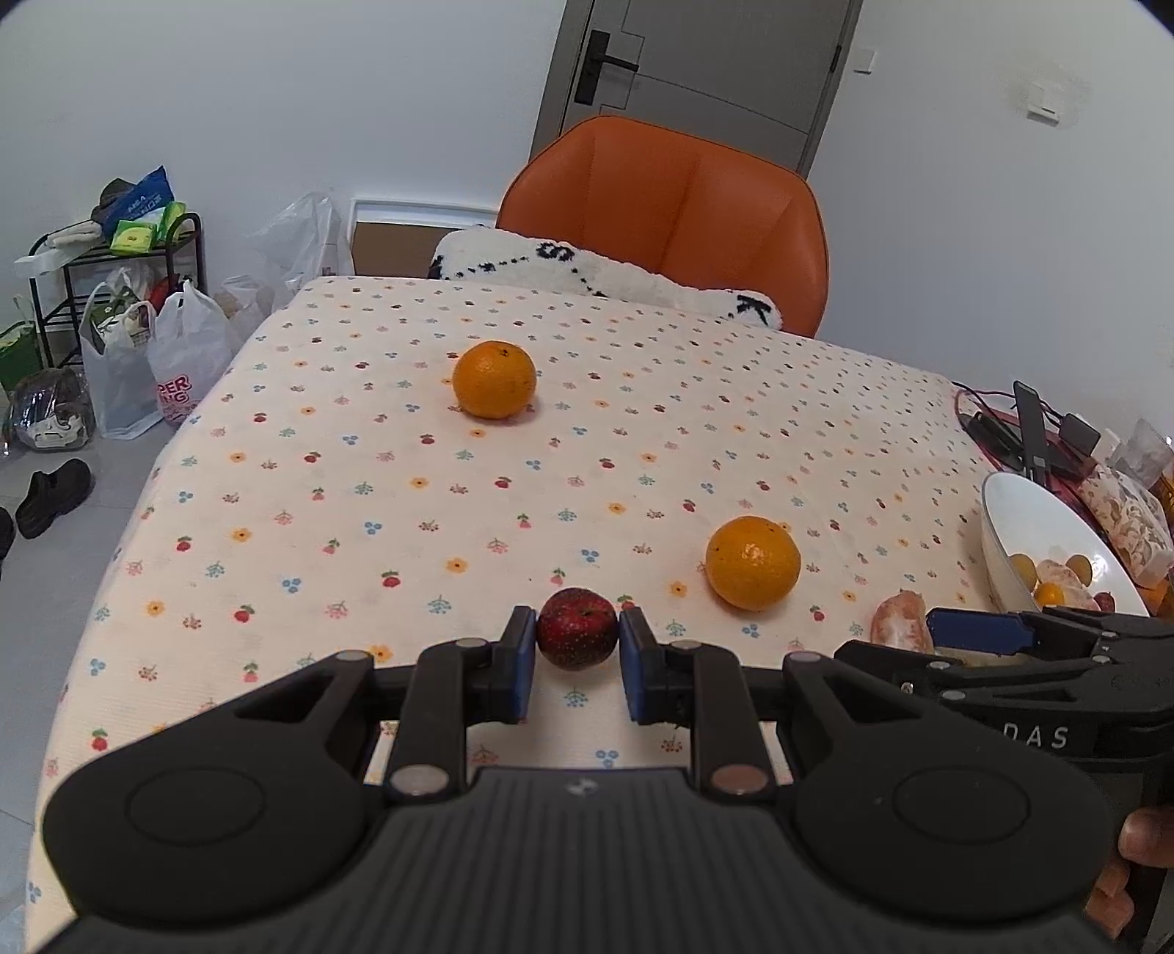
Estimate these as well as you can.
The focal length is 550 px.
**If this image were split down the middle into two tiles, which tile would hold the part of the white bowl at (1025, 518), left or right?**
right

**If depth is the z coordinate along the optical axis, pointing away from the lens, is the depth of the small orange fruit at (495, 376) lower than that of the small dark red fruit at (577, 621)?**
no

